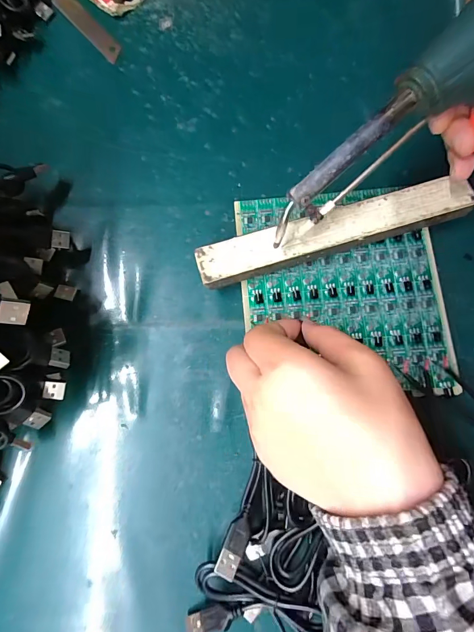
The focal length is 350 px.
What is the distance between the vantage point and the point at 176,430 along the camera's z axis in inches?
9.94

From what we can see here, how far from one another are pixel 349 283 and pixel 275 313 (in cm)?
5.9

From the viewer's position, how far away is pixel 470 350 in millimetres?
257

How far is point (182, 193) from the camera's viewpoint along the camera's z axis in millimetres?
275

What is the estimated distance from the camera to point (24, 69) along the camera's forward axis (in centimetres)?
28.9

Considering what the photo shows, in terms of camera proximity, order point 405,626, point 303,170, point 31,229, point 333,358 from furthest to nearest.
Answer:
point 303,170 → point 31,229 → point 333,358 → point 405,626

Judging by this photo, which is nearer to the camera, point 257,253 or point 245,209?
point 257,253

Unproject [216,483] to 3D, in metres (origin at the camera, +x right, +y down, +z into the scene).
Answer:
(-0.015, 0.113, 0.249)

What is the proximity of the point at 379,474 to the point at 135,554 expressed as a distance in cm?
17.7

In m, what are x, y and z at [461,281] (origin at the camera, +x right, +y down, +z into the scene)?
(0.168, -0.028, 0.266)

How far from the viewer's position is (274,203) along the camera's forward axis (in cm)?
26.5

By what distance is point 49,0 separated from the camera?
0.290 meters

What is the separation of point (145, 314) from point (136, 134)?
15.2 cm

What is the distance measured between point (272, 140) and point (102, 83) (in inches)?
6.16

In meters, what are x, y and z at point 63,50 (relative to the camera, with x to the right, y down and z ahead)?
(-0.155, -0.238, 0.292)

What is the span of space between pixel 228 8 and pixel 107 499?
410 mm

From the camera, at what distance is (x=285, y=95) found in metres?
0.285

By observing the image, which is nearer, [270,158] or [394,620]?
[394,620]

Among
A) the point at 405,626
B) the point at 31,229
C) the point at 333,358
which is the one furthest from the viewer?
the point at 31,229

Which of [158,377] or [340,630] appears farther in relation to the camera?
[158,377]

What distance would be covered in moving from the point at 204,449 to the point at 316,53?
0.334 m

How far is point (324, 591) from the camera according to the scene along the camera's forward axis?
0.177m

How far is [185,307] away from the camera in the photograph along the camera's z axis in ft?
0.865
